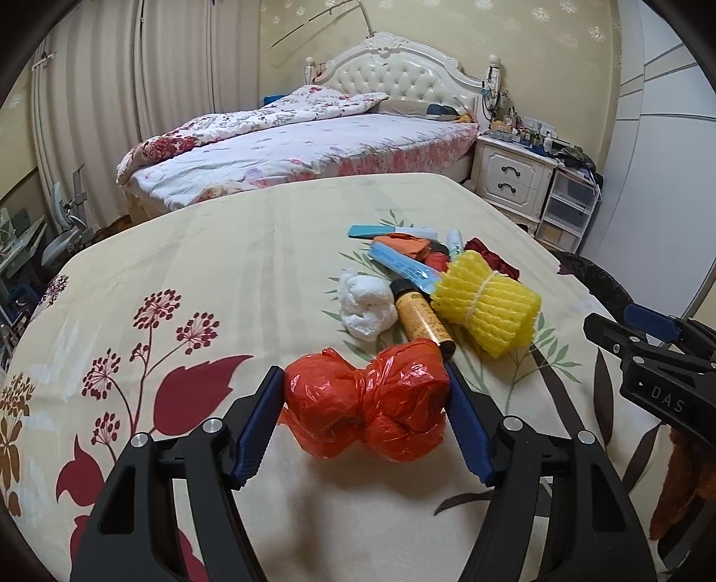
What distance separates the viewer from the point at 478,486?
0.113m

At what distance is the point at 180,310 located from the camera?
0.205 meters

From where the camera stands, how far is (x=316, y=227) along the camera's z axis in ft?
0.989

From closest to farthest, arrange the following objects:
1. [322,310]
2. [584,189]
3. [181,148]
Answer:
[322,310] < [181,148] < [584,189]

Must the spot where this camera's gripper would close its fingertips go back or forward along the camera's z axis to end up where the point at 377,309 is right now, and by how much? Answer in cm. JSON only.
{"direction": "forward", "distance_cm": 4.6}

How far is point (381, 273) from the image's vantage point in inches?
9.55

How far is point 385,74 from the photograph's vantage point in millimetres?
1684

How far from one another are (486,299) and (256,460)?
0.152 metres

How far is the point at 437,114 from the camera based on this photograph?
1.400m

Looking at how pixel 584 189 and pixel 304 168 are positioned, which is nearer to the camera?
pixel 304 168

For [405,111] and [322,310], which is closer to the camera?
[322,310]

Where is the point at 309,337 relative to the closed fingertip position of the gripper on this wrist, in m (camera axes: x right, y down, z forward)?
(-0.036, -0.009, 0.059)

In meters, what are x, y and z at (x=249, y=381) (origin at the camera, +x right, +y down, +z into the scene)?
(-0.073, 0.051, 0.161)

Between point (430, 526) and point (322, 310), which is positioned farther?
point (322, 310)

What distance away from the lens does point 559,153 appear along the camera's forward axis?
1186 mm

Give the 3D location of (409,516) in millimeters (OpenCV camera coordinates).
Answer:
(23, 107, 104)

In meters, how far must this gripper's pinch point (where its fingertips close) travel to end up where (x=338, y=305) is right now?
0.089

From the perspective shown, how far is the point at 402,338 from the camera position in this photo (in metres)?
0.189

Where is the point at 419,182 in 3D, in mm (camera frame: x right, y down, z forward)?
(94, -193, 413)

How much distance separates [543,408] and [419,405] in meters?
0.114

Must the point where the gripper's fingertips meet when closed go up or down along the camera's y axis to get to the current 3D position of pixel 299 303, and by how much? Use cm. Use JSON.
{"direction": "up", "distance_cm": 3.3}

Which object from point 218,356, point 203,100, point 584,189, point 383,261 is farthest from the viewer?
point 203,100

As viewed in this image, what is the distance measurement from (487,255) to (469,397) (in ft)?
0.584

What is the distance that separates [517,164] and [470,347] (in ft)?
5.482

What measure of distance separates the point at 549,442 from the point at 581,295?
0.785ft

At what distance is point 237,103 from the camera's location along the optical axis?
2142 mm

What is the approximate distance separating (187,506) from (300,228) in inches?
11.23
